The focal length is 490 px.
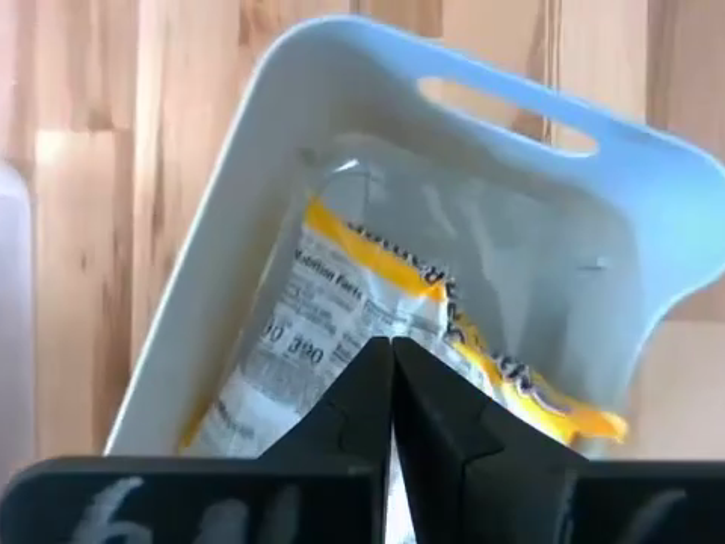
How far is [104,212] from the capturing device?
20.6cm

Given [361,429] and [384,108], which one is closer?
[361,429]

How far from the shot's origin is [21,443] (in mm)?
205

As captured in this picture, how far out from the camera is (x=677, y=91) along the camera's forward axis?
0.209 m

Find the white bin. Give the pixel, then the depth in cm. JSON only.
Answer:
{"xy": [499, 197], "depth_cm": 20.6}

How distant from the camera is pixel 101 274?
20.6cm

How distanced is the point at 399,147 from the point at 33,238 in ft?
0.527

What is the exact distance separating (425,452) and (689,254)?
0.412 ft

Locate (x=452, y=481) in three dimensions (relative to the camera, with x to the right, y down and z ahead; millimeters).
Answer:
(12, 27, 64)

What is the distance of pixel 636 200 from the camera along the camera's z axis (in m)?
0.173

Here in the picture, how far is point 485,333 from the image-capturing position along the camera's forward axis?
8.08 inches

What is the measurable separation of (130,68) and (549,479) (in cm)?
22.6

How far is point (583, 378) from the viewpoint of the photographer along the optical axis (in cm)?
19.2

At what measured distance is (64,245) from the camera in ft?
0.674

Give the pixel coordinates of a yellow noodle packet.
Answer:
[363, 327]

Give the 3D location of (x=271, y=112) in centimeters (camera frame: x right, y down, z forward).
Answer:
(-2.8, -4.9, 15.0)

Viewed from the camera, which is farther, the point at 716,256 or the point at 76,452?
the point at 76,452

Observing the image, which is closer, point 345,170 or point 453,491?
point 453,491

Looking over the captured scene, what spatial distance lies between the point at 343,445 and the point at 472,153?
16.1cm
